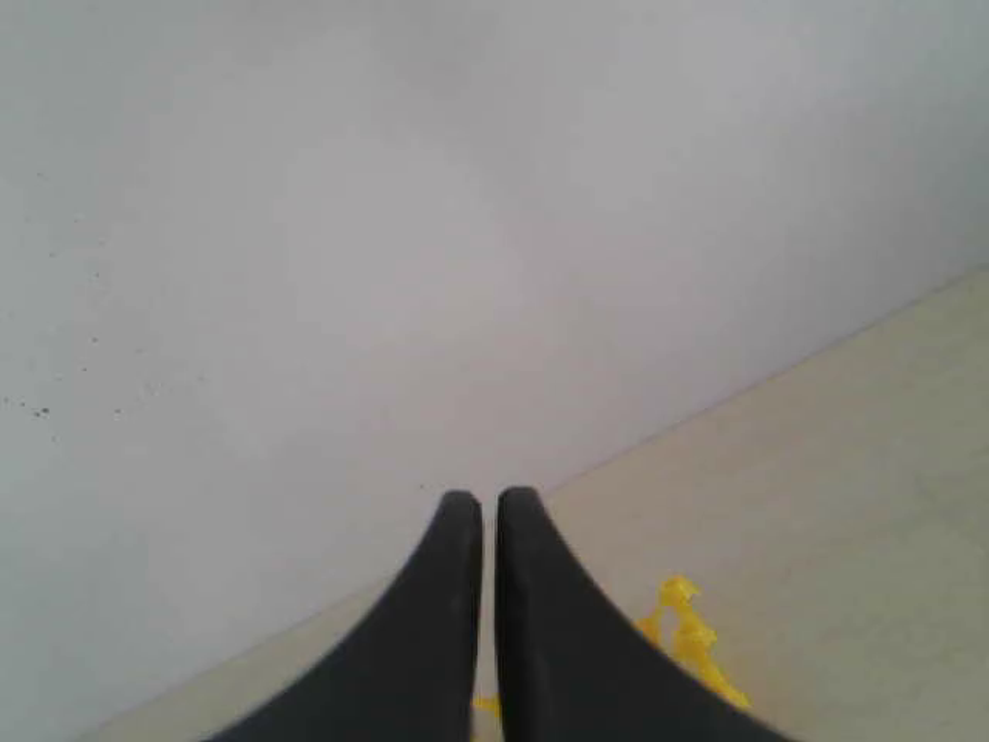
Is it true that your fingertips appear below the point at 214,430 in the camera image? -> yes
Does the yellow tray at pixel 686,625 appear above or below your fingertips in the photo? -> below
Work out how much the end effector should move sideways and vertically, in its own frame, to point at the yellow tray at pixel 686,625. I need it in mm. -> 102 millimetres right / 203 millimetres down
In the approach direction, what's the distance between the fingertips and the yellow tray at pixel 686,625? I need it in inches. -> 8.4 inches
